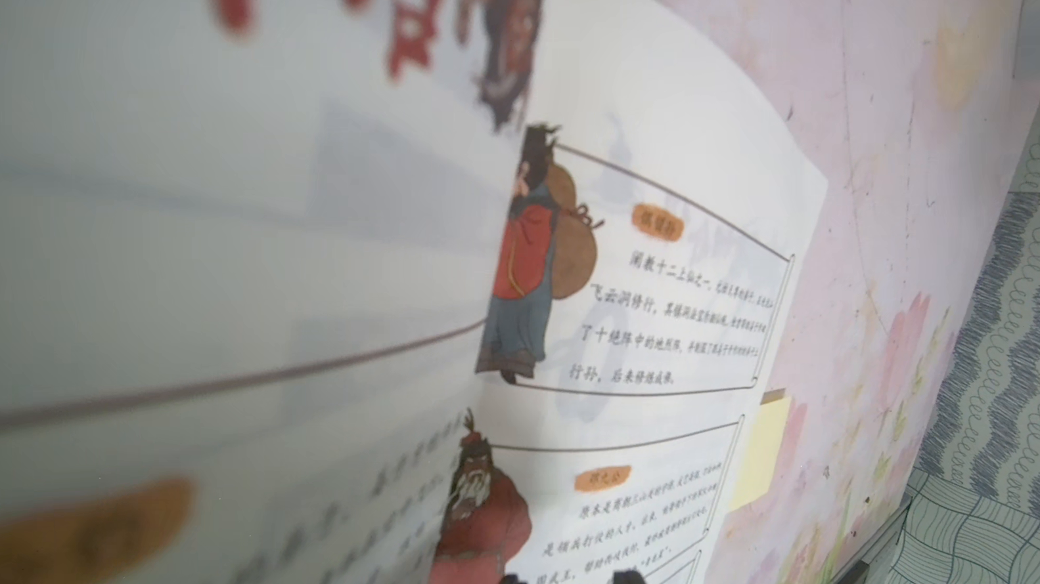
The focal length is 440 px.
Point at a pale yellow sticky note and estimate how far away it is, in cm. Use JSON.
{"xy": [774, 411], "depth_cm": 20.9}
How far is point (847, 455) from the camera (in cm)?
32.3
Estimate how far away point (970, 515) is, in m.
0.552
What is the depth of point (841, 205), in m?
0.198
